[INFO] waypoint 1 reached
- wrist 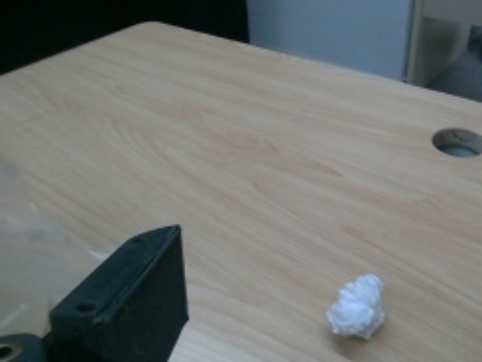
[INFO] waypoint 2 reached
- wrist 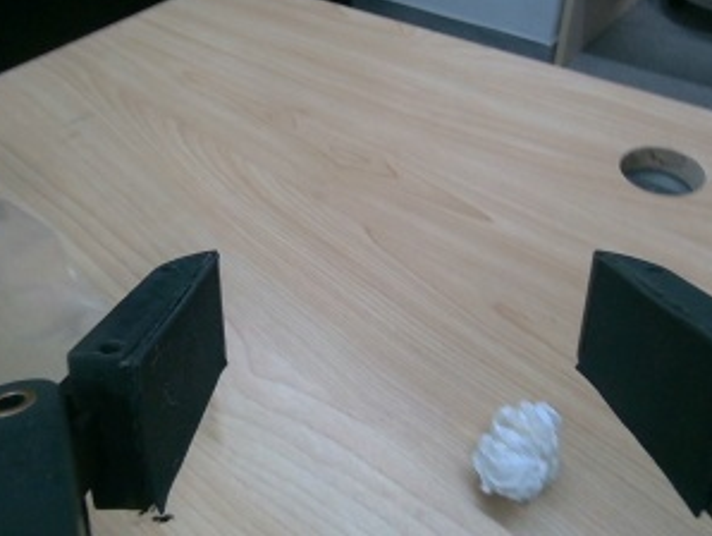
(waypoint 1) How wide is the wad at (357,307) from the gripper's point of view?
It measures about 1 inch.

